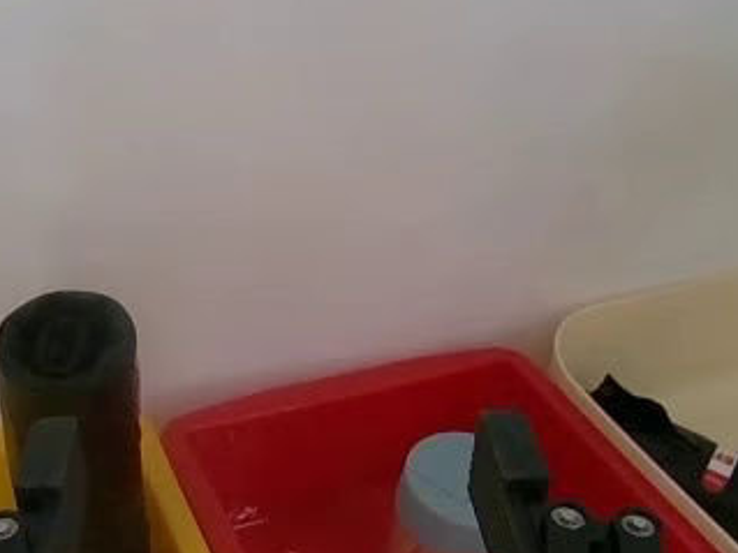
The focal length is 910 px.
1. How long would a straight line from the surface at 102,473 to the surface at 688,329 be?
38.7cm
2. How long would a straight line from the surface at 65,547 to the surface at 443,510 be?
21.7cm
3. How long would a straight line from the surface at 33,128 to the surface at 547,304 be?
28.7cm
4. Tell me the depth offset from the surface at 443,510 to the surface at 547,304.
14.5cm
5. Tell me if the surface at 102,473 is beyond 50cm from the camera. True or false?
false
6. i need the depth for the surface at 688,329
55.3cm
7. What's the camera depth reading for the surface at 65,547?
15.3cm
8. distance camera the surface at 33,128
30.8cm
